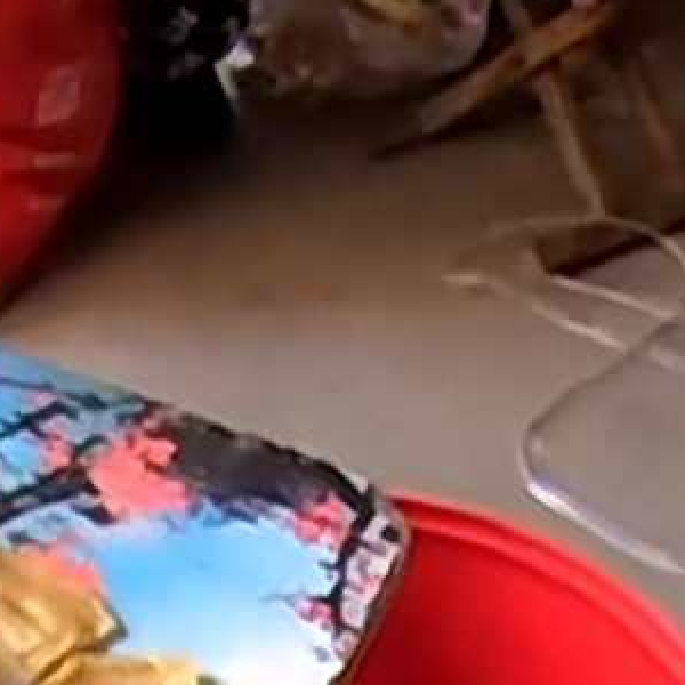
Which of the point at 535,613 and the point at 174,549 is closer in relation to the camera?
the point at 174,549

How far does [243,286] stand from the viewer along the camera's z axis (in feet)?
5.00

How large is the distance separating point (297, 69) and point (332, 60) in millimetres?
42

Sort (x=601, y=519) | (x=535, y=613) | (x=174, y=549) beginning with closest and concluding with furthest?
(x=174, y=549) → (x=535, y=613) → (x=601, y=519)

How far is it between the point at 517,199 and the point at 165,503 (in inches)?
38.89

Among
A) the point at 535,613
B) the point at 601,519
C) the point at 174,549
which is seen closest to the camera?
the point at 174,549

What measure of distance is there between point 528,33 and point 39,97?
1.435 feet

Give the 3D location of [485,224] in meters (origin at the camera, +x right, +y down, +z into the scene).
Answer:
(0.122, -0.100, 1.523)

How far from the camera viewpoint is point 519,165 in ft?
5.03

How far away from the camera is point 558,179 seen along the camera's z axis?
1531 mm

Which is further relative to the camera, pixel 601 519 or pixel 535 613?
pixel 601 519

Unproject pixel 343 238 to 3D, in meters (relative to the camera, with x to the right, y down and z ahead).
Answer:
(0.001, -0.090, 1.542)

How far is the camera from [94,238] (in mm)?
1548

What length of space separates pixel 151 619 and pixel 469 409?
3.025 ft

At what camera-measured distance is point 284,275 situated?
152.3 cm

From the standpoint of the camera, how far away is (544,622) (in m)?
0.78

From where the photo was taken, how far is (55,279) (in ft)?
5.03

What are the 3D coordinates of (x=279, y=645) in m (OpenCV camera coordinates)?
(-0.019, 0.088, 0.537)

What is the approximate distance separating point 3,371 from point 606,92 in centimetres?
104.1

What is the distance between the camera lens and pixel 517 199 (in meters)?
1.53

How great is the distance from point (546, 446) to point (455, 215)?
0.30m

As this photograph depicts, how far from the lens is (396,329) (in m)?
1.48
